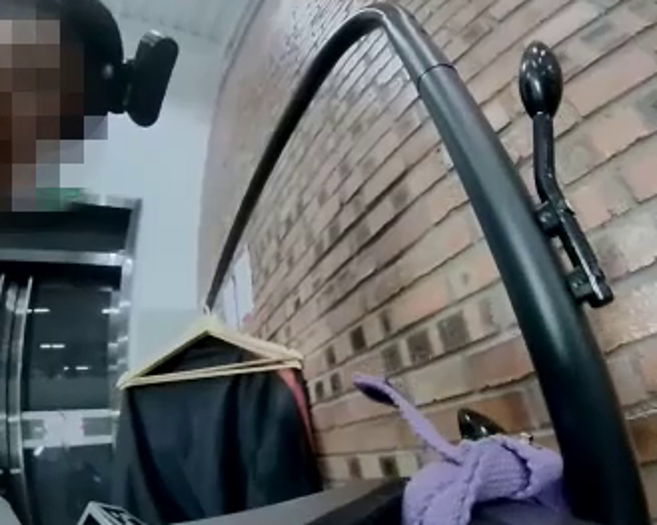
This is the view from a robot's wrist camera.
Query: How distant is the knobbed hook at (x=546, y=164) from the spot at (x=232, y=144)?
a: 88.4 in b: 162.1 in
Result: a
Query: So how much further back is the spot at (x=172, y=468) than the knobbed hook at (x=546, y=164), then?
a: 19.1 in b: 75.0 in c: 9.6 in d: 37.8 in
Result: a
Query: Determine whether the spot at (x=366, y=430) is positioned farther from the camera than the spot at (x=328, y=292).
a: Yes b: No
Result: b
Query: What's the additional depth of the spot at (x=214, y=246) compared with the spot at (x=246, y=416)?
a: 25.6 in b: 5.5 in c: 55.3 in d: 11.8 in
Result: c
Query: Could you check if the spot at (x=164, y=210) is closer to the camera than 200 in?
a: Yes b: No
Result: a
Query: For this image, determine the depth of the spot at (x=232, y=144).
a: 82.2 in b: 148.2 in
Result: a
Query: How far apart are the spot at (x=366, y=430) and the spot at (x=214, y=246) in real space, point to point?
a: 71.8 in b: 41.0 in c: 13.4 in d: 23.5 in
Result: a
